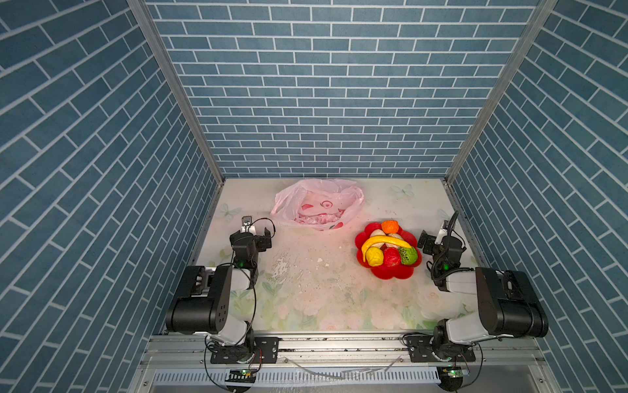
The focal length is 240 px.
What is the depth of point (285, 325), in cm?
80.3
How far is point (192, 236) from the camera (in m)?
1.023
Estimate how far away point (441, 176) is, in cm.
128.2
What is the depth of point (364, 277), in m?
0.909
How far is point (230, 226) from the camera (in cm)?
106.3
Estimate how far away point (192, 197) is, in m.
1.020
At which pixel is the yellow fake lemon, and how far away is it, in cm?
(375, 256), 89.7 cm
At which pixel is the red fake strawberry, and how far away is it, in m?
(392, 257), 0.894 m
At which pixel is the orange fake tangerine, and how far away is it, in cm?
(389, 226), 94.7 cm
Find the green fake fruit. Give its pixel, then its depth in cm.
(409, 256), 88.6 cm
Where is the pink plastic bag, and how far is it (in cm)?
(320, 204), 113.1 cm
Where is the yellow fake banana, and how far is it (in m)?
(382, 239), 0.910 m
